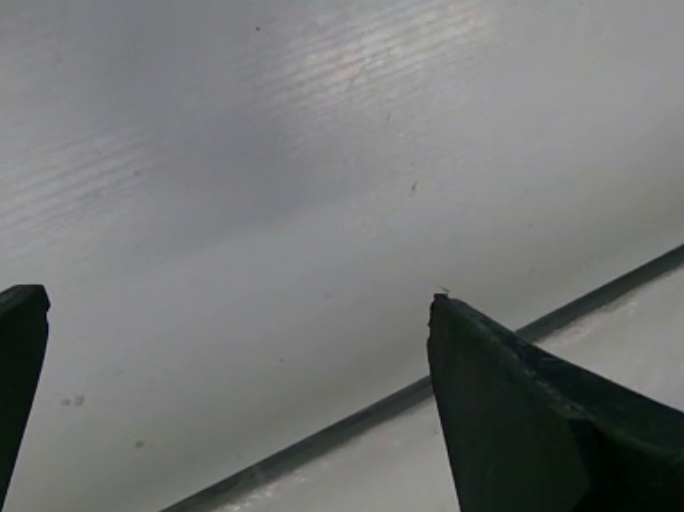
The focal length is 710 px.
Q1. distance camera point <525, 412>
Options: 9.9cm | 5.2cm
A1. 9.9cm

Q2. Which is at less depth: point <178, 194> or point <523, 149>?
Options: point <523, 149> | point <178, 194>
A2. point <178, 194>

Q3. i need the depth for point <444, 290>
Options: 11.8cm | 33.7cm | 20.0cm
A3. 33.7cm

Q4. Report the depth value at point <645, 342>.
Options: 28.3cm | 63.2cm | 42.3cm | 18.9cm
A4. 42.3cm

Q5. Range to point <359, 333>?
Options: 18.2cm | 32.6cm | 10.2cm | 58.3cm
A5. 32.6cm

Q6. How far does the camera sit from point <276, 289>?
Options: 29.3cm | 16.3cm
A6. 29.3cm

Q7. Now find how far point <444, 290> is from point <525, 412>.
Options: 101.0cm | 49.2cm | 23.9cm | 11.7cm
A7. 23.9cm

